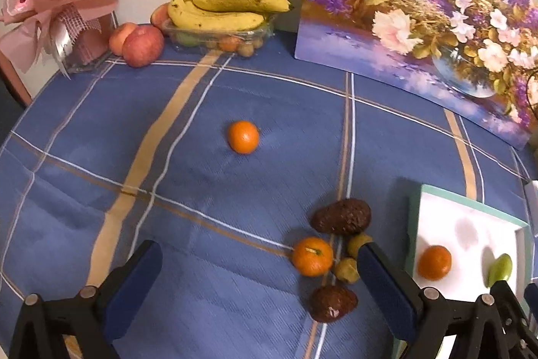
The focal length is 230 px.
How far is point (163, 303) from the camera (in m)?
0.181
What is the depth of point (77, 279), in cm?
18.1
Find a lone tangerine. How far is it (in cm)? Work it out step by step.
Location: (242, 137)
Endpoints: (243, 120), (243, 154)
Apparent span = 154 - 120 = 34 px
Actual span ≈ 3.6 cm
Distance = focal length × actual span / apparent span = 230 × 3.6 / 34 = 24.4 cm
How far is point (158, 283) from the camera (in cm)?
18.9
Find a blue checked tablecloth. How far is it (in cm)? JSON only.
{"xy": [214, 324], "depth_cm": 17.4}
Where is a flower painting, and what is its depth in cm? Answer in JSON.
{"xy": [426, 6], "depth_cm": 21.1}
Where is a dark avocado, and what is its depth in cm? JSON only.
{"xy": [332, 302], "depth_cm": 16.3}
